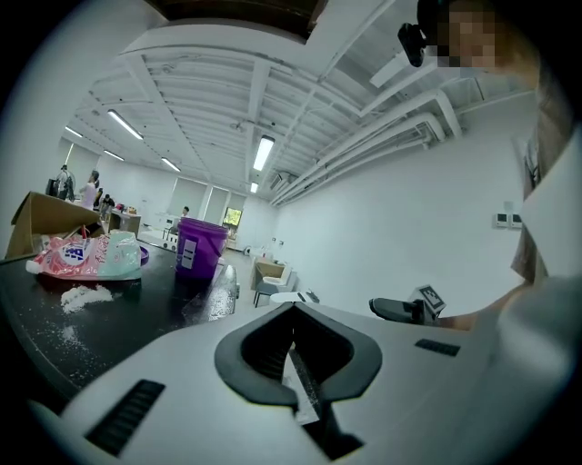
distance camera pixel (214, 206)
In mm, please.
3872mm
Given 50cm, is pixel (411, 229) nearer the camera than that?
no
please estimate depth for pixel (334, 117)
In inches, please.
53.6in
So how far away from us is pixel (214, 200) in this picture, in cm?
386.5cm
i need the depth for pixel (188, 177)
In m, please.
3.577m
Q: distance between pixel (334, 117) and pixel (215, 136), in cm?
231.3cm
